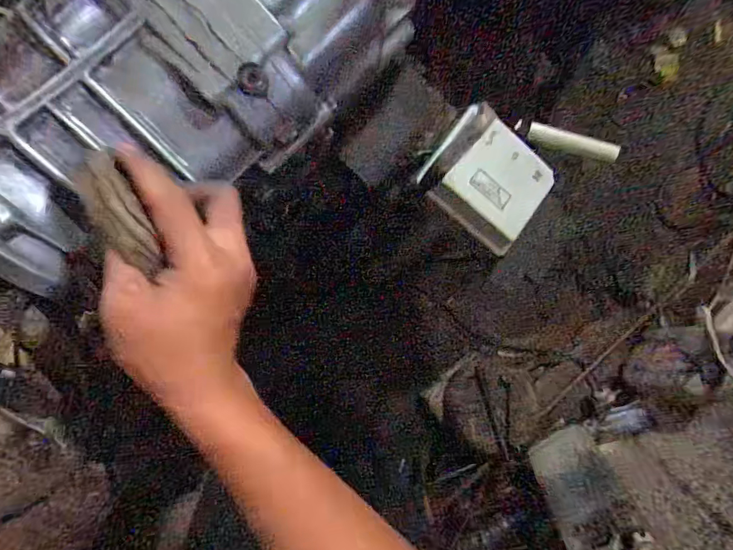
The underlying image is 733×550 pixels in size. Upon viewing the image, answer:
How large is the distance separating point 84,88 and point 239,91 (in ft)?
0.310

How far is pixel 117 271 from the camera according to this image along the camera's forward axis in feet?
0.772

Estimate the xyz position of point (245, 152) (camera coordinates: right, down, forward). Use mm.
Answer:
(-88, -89, 315)

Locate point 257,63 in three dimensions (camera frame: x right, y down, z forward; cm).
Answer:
(-7.3, -14.2, 28.9)

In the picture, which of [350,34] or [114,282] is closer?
[114,282]

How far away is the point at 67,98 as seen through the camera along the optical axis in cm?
27.2

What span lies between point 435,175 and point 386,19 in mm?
143

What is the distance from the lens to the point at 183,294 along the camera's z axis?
23.2 cm

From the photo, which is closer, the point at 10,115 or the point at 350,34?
the point at 10,115

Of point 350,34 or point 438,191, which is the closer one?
point 350,34

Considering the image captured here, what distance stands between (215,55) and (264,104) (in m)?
0.041

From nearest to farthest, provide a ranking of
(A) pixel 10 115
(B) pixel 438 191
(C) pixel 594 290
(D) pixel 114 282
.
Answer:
(D) pixel 114 282, (A) pixel 10 115, (C) pixel 594 290, (B) pixel 438 191

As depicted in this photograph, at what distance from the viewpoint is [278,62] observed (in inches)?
11.71

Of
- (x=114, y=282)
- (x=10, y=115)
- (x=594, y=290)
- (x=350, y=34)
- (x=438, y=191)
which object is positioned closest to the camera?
(x=114, y=282)

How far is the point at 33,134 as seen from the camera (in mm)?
271

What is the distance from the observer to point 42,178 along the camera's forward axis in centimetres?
27.4

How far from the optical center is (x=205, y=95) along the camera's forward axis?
286mm

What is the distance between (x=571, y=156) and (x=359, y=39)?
0.239 meters

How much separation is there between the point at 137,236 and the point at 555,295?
359 mm

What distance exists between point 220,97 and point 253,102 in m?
0.021

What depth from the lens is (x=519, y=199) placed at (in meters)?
0.437

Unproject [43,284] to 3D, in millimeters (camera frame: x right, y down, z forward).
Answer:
(-209, 6, 281)

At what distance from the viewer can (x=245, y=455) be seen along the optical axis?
0.262 m
